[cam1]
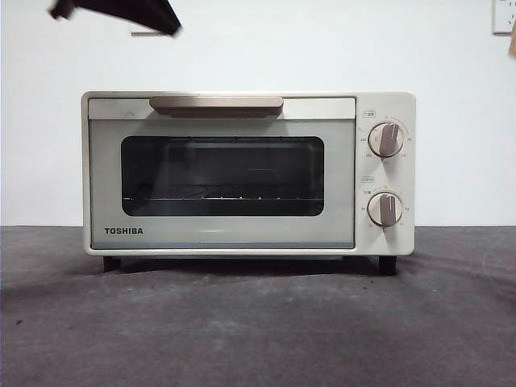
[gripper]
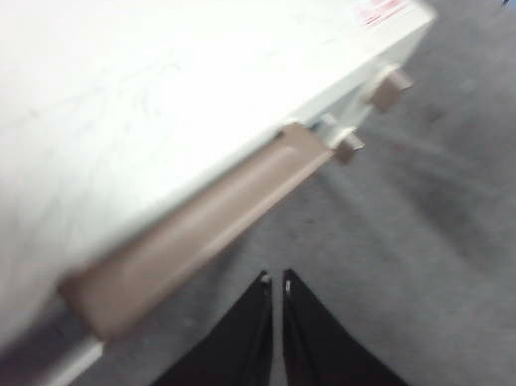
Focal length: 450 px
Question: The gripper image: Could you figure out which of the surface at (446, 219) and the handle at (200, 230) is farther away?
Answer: surface at (446, 219)

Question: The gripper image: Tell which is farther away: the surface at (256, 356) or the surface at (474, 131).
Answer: surface at (474, 131)

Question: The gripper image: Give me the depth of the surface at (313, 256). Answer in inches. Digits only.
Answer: 16.5

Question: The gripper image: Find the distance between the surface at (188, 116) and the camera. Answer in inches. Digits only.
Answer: 7.9

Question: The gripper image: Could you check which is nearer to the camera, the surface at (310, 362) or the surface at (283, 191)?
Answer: surface at (310, 362)

